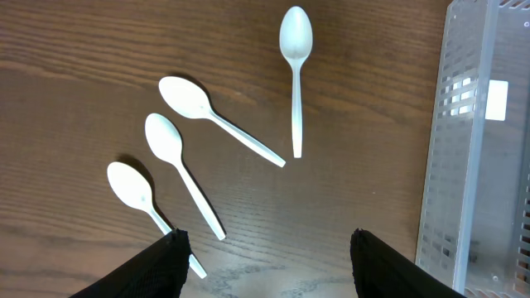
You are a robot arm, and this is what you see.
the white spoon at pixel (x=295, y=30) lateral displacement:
3 centimeters right
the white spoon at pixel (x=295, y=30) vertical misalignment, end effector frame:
6 centimeters up
